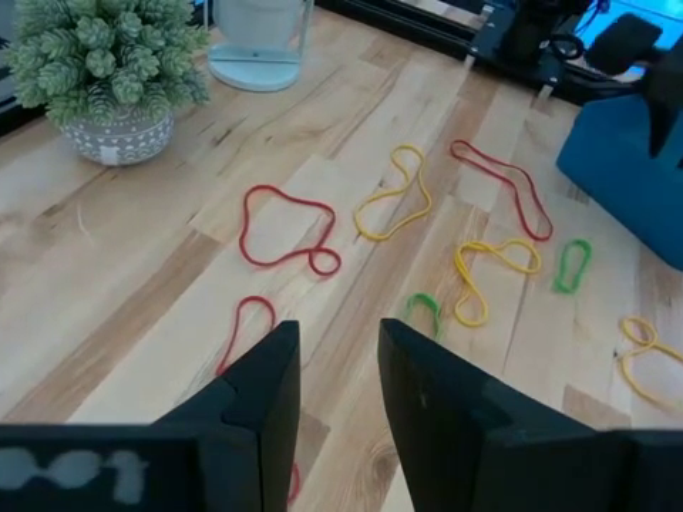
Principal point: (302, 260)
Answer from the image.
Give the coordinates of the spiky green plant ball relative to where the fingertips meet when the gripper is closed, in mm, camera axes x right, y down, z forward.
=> [-145, -155, 191]
